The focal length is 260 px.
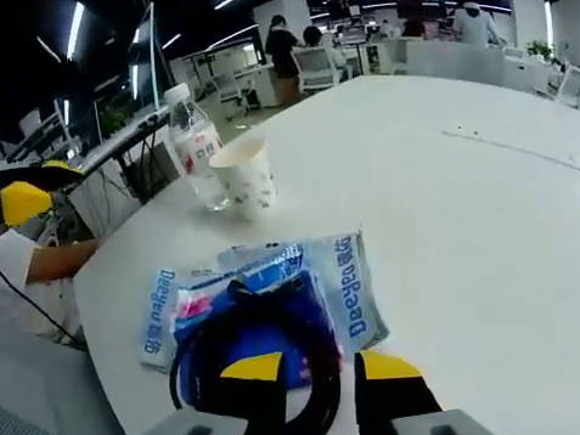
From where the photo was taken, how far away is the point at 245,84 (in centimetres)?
408.5

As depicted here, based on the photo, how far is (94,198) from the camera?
4.320 ft

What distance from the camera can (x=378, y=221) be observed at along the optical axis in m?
0.241

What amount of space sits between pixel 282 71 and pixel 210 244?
11.174ft

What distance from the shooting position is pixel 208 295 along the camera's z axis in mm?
205

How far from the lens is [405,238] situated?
0.703 feet

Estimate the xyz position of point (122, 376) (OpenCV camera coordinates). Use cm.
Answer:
(-16.7, 14.5, 17.2)

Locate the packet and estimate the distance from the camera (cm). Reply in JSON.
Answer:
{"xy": [350, 283], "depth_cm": 17.2}

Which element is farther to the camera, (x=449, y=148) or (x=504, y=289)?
(x=449, y=148)

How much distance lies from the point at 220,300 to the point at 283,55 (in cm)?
346.9

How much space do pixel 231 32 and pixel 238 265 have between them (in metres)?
5.814

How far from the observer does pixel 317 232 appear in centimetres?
25.4

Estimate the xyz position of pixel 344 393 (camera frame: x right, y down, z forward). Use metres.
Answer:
(0.032, 0.108, 0.129)

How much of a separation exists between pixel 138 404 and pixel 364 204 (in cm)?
29.9

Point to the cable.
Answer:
(259, 332)

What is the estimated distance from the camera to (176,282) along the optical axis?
232 millimetres

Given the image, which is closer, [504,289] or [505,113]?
[504,289]

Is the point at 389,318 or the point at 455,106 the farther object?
the point at 455,106

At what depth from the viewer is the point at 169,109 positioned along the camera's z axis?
27.0 centimetres
